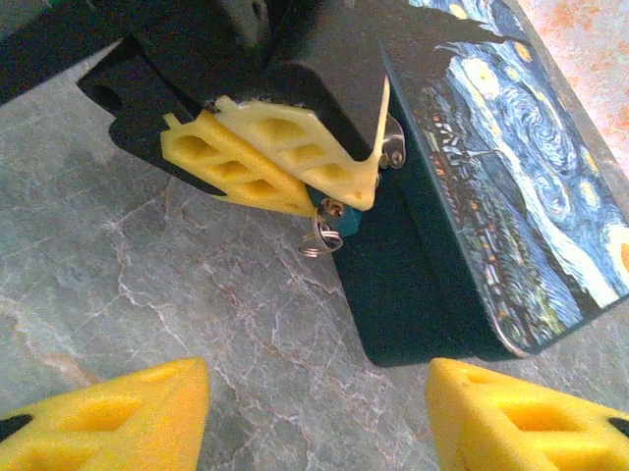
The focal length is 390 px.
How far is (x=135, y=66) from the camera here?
0.072m

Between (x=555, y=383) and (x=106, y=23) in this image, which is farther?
(x=555, y=383)

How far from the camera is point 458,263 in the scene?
12.5 cm

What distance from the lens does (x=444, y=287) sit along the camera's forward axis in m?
0.130

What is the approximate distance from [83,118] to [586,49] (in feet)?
1.695

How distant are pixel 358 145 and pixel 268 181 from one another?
0.099 feet

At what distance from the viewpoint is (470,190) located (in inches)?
5.41

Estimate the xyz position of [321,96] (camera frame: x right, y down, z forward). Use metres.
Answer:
(0.001, -0.026, 0.073)

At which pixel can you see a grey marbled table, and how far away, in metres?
[148,285], 0.145 metres

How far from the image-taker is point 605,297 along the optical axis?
15.5 cm

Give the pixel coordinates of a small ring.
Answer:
(319,242)

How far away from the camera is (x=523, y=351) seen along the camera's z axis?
0.120 metres

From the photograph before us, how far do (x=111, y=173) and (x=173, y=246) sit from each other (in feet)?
0.127

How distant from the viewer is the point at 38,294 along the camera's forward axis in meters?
0.127

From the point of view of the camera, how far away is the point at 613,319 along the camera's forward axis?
0.297 meters

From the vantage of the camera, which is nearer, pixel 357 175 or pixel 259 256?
pixel 357 175

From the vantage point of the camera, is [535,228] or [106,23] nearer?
[106,23]

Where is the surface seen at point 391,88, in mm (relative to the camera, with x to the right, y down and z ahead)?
(27, -52, 139)

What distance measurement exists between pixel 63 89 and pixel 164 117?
10.9 centimetres
